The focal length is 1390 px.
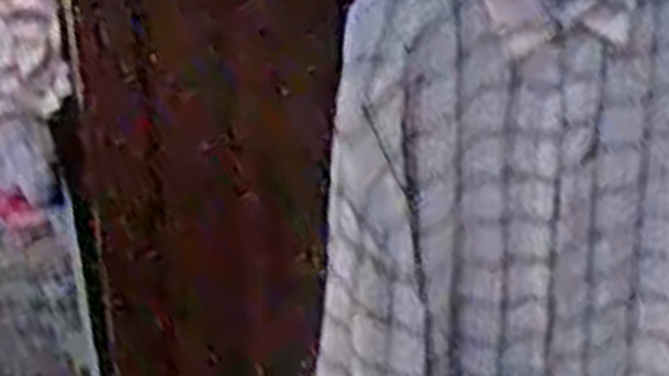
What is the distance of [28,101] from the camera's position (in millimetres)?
1351

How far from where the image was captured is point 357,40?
116.6 centimetres

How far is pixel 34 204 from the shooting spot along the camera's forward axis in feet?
4.577

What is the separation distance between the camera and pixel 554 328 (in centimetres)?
140.2

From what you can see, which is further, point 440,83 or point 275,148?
point 275,148

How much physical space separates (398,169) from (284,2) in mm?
219

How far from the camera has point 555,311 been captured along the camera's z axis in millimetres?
1391

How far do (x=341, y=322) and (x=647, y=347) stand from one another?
14.81 inches

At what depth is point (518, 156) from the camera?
127.0cm

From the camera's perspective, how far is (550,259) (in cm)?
135.4

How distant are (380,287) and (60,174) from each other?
0.348m

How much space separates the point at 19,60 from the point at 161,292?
0.312m

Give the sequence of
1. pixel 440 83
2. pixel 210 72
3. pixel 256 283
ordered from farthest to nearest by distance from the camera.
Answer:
pixel 256 283, pixel 210 72, pixel 440 83

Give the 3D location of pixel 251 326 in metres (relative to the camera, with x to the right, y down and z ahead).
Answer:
(-0.090, 0.152, 1.538)

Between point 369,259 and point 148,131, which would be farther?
point 148,131

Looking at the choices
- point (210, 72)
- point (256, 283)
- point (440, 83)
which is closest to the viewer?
point (440, 83)

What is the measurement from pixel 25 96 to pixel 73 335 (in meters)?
0.268

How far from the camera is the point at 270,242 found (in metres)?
1.515

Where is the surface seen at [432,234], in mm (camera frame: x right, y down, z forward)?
(90, 43, 1273)

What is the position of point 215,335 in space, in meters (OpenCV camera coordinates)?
(-0.129, 0.162, 1.541)

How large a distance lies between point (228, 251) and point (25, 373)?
0.242 m

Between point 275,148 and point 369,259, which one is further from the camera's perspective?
point 275,148

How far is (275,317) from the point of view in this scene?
1542 millimetres
